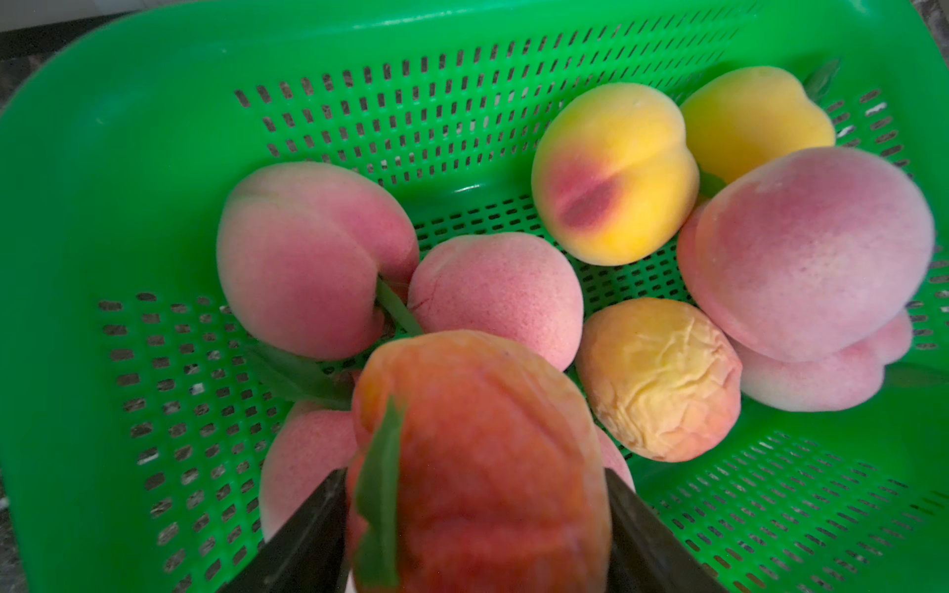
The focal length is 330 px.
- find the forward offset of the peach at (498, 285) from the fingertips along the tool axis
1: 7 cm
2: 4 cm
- 2
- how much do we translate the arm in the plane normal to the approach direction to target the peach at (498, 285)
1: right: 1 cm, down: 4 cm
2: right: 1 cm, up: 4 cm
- 2
